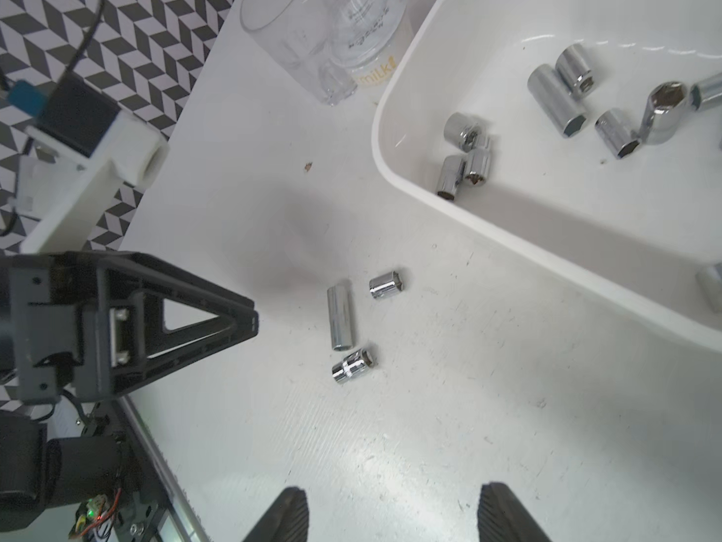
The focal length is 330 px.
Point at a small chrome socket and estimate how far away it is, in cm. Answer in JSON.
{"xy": [575, 69], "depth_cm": 20.7}
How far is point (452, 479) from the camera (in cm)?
20.1
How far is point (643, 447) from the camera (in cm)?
16.3
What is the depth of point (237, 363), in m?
0.31
